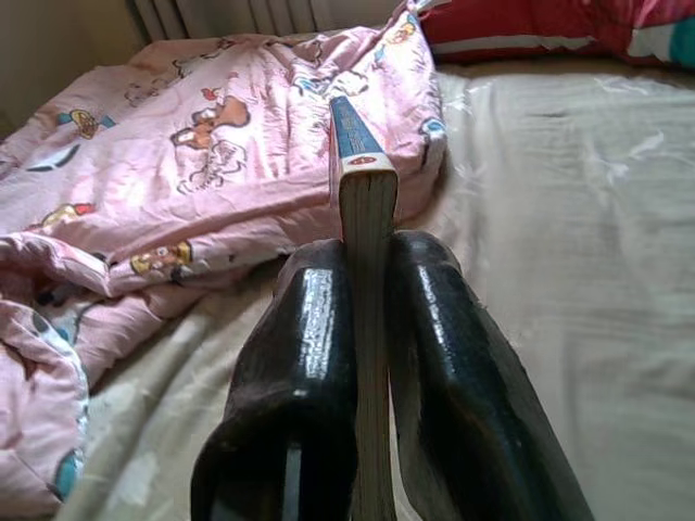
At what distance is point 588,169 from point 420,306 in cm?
61.1

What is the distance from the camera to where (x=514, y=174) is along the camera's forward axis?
1.947 ft

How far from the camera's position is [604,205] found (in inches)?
20.38

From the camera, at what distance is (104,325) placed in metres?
0.445

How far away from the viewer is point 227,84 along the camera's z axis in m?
1.004

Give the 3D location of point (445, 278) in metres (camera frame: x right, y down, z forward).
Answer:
(0.018, 0.004, 0.075)

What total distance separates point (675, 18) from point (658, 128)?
0.192 m

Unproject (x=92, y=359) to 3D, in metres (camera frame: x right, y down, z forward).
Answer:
(-0.244, 0.101, 0.423)

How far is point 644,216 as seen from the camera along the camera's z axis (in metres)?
0.493

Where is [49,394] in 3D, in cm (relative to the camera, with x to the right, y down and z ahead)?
(-25.8, 12.1, 38.1)

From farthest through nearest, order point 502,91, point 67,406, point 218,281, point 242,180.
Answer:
point 502,91, point 242,180, point 218,281, point 67,406

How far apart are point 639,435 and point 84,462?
43.8 centimetres

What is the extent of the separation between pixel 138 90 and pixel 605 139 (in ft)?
3.301

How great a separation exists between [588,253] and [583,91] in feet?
1.321

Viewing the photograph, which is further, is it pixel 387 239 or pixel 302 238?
pixel 302 238

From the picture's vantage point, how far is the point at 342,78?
0.903 metres

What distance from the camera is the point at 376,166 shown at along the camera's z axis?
0.274 ft

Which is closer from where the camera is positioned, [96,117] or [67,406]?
[67,406]

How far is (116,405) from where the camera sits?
0.401m

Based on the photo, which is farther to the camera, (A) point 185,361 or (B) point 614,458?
(A) point 185,361

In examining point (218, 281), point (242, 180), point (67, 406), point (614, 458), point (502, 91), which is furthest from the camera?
point (502, 91)

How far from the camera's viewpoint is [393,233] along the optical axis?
0.092 m

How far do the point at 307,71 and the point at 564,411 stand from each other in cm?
86.4
